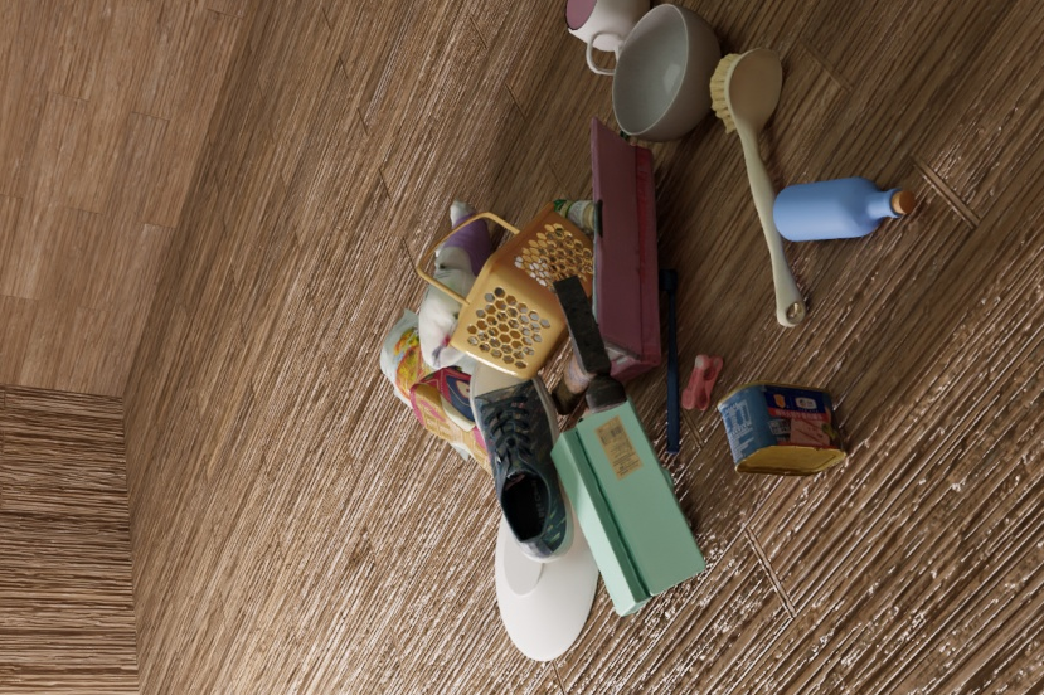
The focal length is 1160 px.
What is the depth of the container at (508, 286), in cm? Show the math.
Edges: (417, 274), (594, 274)
Actual size across the line of sight ≈ 18.9 cm
Size in the image = 594 - 417 = 177 px
Distance = focal length · actual size / size in the image = 1160 · 18.9 / 177 = 123.9 cm
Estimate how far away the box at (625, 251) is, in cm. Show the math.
Edges: (615, 133), (625, 382)
Actual size across the line of sight ≈ 25.0 cm
Size in the image = √((625 - 615)² + (382 - 133)²) = 249 px
Distance = focal length · actual size / size in the image = 1160 · 25.0 / 249 = 116.5 cm
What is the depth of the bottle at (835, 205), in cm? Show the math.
Edges: (773, 218), (915, 201)
Actual size across the line of sight ≈ 11.7 cm
Size in the image = √((915 - 773)² + (218 - 201)²) = 143 px
Distance = focal length · actual size / size in the image = 1160 · 11.7 / 143 = 94.9 cm
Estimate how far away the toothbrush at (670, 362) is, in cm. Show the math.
Edges: (668, 269), (674, 455)
Actual size across the line of sight ≈ 18.5 cm
Size in the image = √((674 - 668)² + (455 - 269)²) = 186 px
Distance = focal length · actual size / size in the image = 1160 · 18.5 / 186 = 115.4 cm
